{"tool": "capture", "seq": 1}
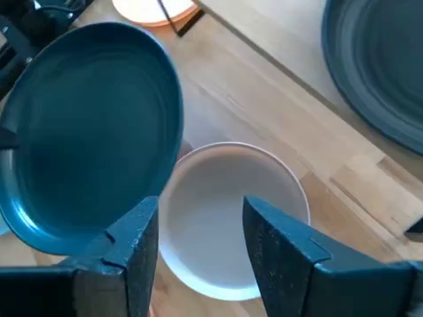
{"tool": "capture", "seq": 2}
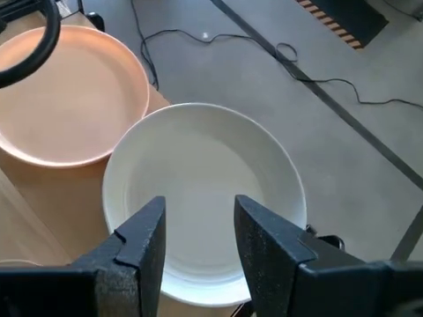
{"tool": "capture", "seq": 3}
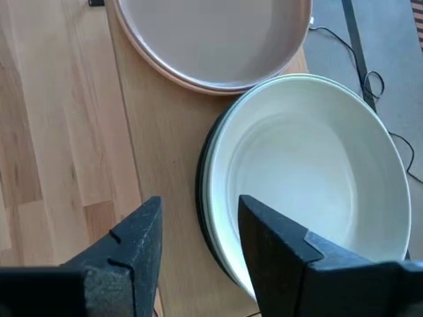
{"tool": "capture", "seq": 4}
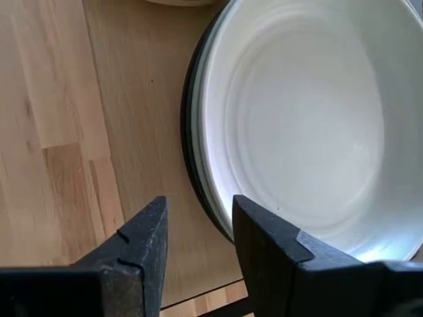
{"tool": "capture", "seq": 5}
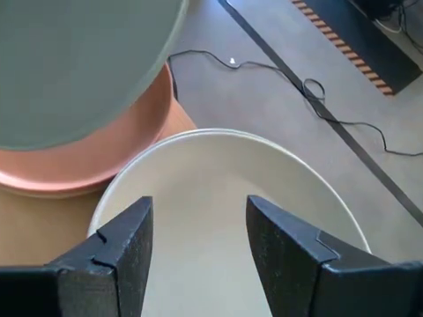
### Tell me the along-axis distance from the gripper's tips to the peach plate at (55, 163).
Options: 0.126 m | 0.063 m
0.126 m

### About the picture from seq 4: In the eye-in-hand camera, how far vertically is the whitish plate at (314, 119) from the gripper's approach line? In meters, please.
up 0.014 m

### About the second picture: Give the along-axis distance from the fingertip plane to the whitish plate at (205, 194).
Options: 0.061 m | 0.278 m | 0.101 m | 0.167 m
0.167 m

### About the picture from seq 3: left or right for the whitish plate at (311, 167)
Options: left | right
right

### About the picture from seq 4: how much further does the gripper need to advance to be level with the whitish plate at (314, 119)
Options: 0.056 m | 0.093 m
0.093 m

